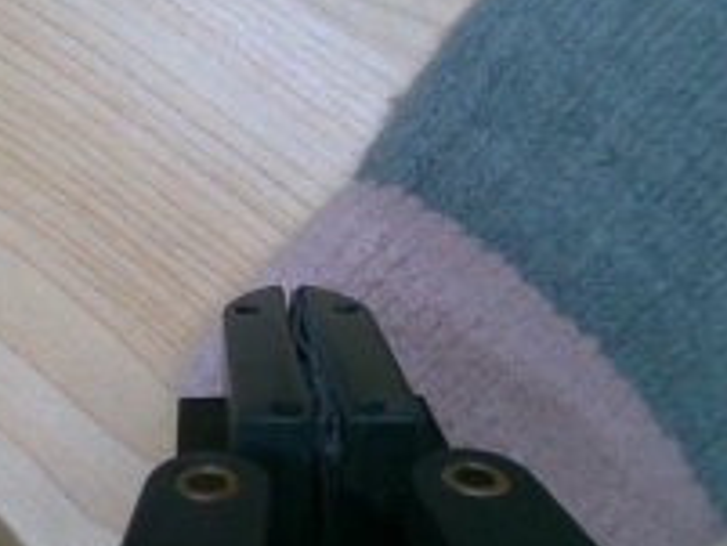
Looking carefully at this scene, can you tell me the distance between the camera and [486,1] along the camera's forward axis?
0.526ft

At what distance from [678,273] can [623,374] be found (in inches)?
1.06

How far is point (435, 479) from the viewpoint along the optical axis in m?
0.071

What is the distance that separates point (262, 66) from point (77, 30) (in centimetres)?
4.0

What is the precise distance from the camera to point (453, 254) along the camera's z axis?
12.9 cm

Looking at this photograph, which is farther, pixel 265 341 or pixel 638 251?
pixel 638 251

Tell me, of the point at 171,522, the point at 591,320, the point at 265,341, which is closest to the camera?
the point at 171,522

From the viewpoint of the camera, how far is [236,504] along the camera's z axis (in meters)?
0.065

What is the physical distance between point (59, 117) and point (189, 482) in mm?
109

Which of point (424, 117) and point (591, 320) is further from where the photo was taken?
point (424, 117)

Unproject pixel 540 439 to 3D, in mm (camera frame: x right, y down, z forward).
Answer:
(24, 24, 117)

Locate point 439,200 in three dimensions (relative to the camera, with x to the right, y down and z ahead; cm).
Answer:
(1.3, -1.3, 14.6)

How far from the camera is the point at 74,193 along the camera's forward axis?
0.492ft

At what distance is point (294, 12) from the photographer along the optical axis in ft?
0.531

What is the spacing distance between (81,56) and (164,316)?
5.8cm

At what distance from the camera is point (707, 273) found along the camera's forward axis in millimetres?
146

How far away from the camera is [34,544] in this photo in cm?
13.5

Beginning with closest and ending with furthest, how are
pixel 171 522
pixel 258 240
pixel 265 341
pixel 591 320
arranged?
pixel 171 522 < pixel 265 341 < pixel 591 320 < pixel 258 240

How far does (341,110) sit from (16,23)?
0.071m

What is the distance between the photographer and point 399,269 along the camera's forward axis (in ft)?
0.416

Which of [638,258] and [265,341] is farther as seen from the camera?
[638,258]

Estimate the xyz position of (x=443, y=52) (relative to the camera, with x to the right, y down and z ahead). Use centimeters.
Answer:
(1.4, -4.2, 15.8)
